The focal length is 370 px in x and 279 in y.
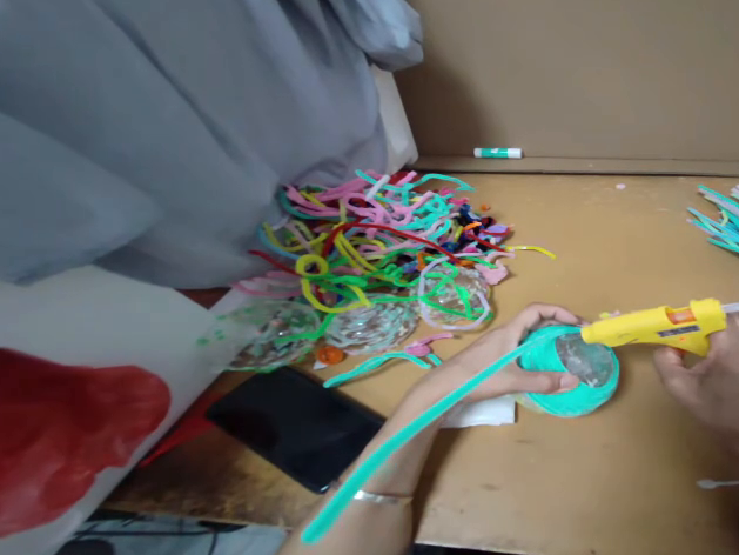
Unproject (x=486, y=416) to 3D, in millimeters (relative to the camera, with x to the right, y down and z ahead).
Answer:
(99, 172, 331)

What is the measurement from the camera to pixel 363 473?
0.146m

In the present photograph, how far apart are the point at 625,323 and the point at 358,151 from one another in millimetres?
506

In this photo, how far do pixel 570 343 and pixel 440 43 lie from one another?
796mm

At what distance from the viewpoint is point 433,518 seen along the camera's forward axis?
0.295 m

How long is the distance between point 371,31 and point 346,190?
247 millimetres

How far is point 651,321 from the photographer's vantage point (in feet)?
0.658

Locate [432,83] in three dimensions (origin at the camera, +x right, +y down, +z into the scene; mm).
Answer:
(114, -493, 744)

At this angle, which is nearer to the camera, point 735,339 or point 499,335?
point 735,339

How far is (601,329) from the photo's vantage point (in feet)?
0.755

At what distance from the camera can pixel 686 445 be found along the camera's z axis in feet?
0.765

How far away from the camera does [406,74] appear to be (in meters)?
0.764

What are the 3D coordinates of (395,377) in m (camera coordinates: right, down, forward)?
(0.026, 0.141, 0.419)

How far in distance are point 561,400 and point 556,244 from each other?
32.8 centimetres

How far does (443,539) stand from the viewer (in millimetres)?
282

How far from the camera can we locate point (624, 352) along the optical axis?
308 millimetres

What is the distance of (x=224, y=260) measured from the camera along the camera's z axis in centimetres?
46.9

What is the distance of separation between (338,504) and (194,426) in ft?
1.167

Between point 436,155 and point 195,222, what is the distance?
20.88 inches
